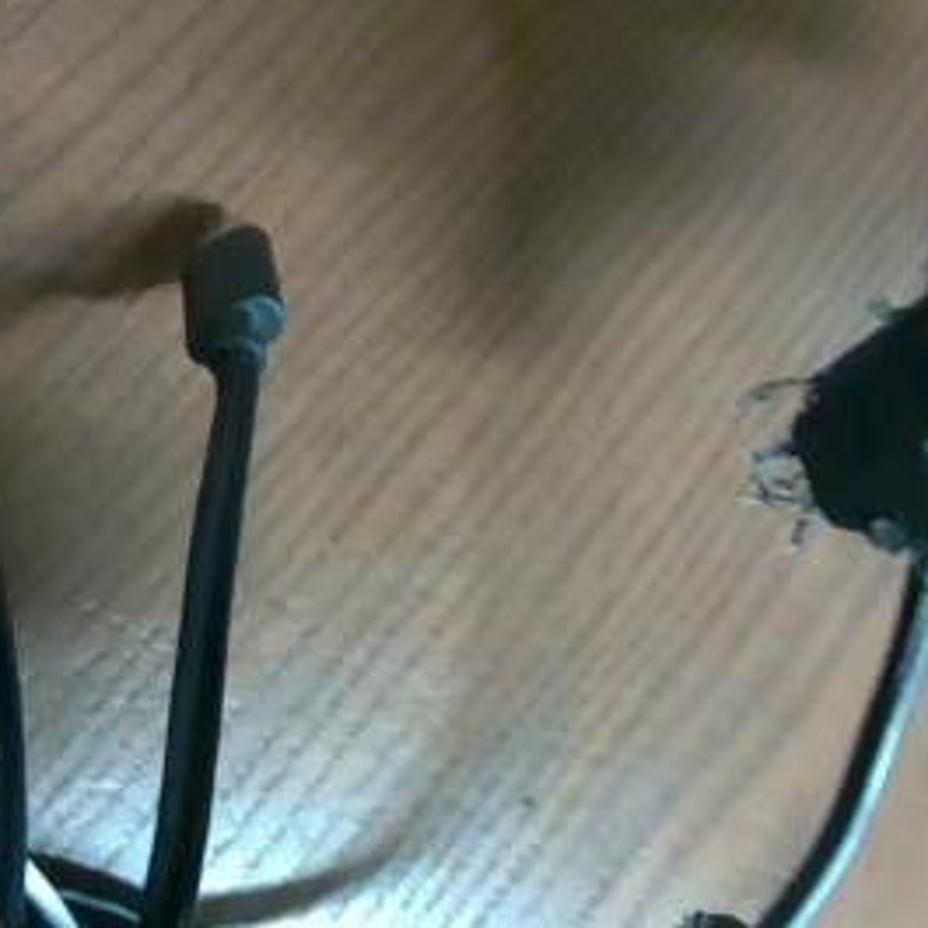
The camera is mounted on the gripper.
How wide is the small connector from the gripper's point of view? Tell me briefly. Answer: The small connector is approximately 0.012m in width.
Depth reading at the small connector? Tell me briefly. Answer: The range from the camera to the small connector is 0.136m.
